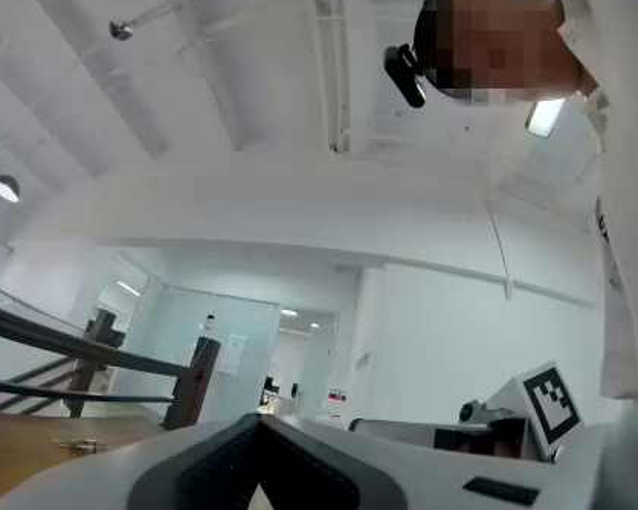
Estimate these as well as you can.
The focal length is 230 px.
Give me the depth of pixel <429, 150>. A rough figure will do. Answer: Maybe 2.6 meters.
Range to pixel <426, 380>? A rough figure will do. Answer: 1.5 meters from the camera.
Judging from the image, how far is pixel <179, 313> from pixel <199, 234>? A rough figure will do. Answer: About 2.4 meters apart.
Please tell me the depth of pixel <179, 313> as seen from the camera. A rough figure will do. Answer: 3.6 meters or so.
Along the viewing direction, how far away is pixel <121, 206>? A rough figure will do. Answer: About 2.4 meters from the camera.
Give me the depth of pixel <353, 164>. A rough figure will do. Answer: About 2.5 meters from the camera.
What's the depth of pixel <244, 171> in this frame? A rough figure will do. Answer: Close to 2.5 meters.
At what distance from the camera does pixel <199, 234> appear? A rough figure will do. Answer: Roughly 2.0 meters from the viewpoint.
